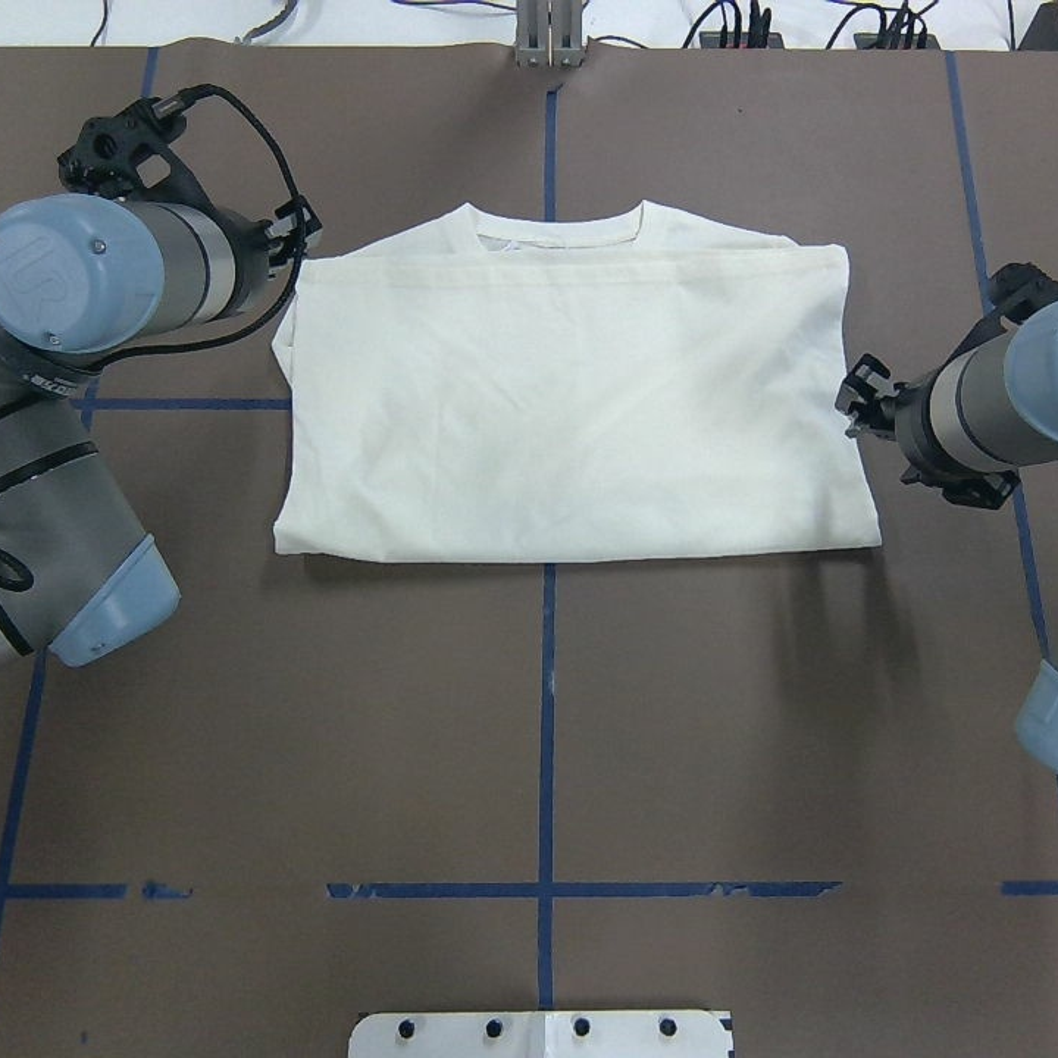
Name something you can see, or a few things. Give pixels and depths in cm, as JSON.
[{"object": "aluminium frame post", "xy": [548, 33], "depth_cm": 99.3}]
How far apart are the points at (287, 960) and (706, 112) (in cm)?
84.8
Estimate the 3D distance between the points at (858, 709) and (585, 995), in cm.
30.0
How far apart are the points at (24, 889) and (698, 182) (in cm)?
82.6
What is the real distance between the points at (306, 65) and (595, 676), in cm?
68.4
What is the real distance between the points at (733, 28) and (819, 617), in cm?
70.1
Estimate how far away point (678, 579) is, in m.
0.85
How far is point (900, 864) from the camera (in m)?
0.77
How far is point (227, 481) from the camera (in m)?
0.87
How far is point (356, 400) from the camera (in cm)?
87.3
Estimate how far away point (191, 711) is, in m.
0.80
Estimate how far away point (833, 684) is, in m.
0.82
